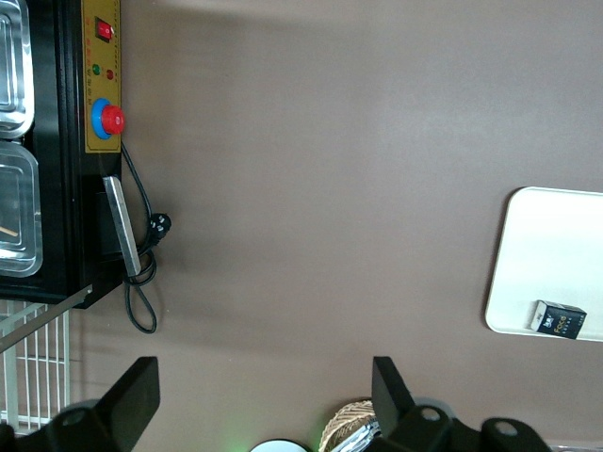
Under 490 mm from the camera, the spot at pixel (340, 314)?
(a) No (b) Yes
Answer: (a) No
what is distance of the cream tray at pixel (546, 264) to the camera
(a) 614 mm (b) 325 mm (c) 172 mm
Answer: (a) 614 mm
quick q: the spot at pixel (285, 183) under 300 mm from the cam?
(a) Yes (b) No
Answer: (b) No
